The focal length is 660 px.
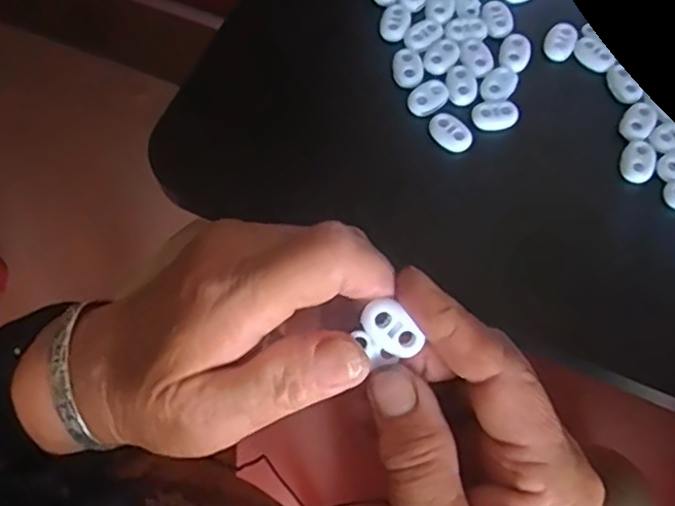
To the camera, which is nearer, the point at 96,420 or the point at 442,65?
the point at 96,420

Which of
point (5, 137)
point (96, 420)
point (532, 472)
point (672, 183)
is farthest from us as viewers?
point (5, 137)

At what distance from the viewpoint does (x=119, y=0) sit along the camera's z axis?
4.238 ft

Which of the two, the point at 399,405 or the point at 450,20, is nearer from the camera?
the point at 399,405

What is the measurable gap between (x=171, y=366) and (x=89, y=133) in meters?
1.190

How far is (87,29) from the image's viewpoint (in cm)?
132.6

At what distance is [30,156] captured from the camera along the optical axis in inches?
48.92

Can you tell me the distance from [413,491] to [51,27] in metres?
1.384

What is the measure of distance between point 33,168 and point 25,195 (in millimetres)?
58

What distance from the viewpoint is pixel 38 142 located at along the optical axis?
4.109ft

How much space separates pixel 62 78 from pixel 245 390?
1.259 metres

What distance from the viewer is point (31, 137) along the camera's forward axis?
125.4 centimetres

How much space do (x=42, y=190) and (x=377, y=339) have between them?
117.1 cm

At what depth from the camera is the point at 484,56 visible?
1.114 ft

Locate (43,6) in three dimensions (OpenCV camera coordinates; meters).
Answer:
(-0.583, -0.489, 1.305)

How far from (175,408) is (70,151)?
1173 mm

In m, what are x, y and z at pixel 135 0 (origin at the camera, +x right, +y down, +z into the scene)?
(-0.396, -0.495, 1.288)

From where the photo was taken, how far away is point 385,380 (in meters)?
0.212

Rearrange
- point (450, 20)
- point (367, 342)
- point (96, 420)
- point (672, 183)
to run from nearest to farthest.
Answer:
point (367, 342) < point (96, 420) < point (672, 183) < point (450, 20)

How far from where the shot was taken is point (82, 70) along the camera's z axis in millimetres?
1300

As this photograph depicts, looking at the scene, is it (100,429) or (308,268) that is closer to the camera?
(308,268)

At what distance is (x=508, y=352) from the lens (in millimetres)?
200

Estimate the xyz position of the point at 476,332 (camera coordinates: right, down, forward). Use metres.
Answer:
(0.043, 0.024, 0.201)
